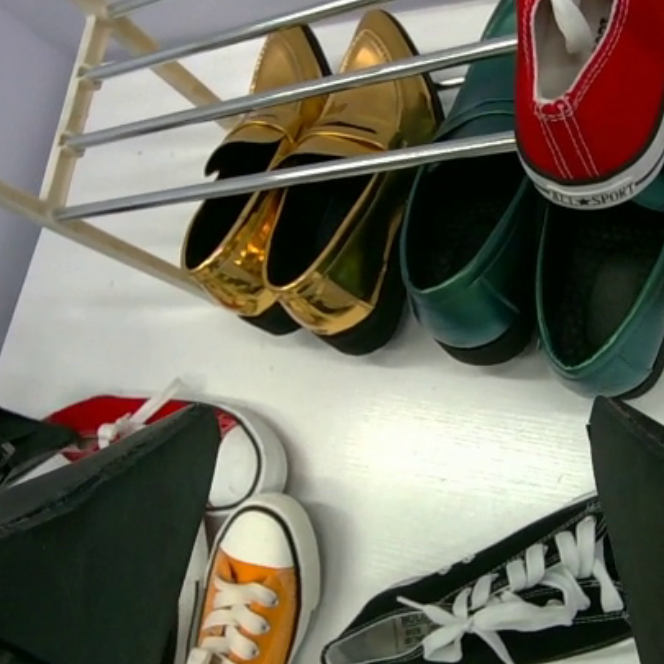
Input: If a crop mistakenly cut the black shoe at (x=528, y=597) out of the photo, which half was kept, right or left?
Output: left
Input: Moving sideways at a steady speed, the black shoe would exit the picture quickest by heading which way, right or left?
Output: right
